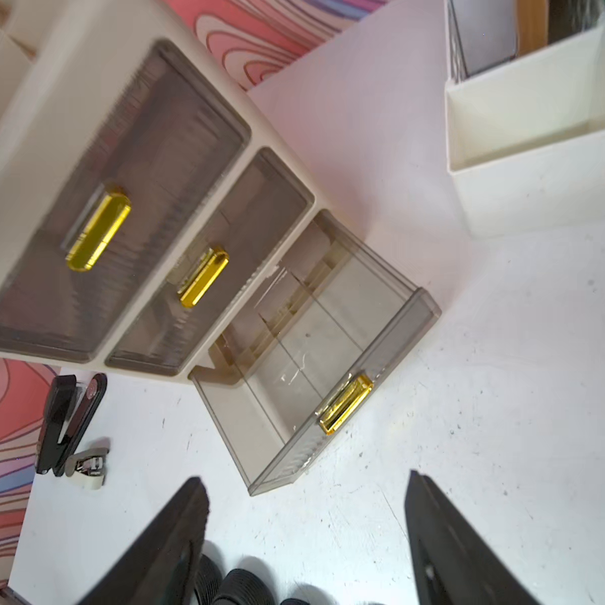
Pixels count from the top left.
- In this image, how far are the gripper's fingertips from the gold handle at (100, 231)? No need to be exact.
- 7 in.
